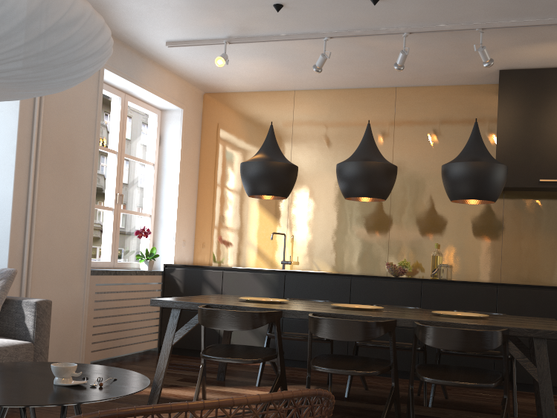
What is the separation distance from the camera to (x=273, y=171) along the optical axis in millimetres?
4466

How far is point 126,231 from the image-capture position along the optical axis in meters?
52.5

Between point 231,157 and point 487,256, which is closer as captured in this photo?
point 487,256

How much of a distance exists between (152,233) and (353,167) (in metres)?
3.16

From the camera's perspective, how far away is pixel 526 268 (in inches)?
240

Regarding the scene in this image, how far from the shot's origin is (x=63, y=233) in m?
5.08

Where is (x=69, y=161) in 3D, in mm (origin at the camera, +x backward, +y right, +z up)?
(-5133, -1618, 369)

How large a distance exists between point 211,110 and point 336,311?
3.87 metres

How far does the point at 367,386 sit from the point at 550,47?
3082mm

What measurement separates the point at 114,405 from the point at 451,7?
3.49 metres

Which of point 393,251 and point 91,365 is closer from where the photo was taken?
point 91,365

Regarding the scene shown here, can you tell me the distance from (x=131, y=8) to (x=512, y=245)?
3954 mm

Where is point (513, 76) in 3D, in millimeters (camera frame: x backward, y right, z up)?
(-5848, 2082, 1167)

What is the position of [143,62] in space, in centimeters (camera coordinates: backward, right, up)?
(-615, -124, 135)

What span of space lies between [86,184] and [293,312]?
2.32 m

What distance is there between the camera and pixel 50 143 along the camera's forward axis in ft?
16.2

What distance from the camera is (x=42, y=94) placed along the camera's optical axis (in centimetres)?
229

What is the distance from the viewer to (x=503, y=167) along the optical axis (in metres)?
4.06

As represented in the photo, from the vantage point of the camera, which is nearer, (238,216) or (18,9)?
(18,9)

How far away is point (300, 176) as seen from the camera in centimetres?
690

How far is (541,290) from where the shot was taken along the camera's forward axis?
5.39m

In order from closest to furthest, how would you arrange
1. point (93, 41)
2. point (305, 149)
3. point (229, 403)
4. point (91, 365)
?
point (229, 403) → point (93, 41) → point (91, 365) → point (305, 149)

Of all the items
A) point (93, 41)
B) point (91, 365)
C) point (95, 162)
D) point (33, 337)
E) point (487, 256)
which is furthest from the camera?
point (487, 256)
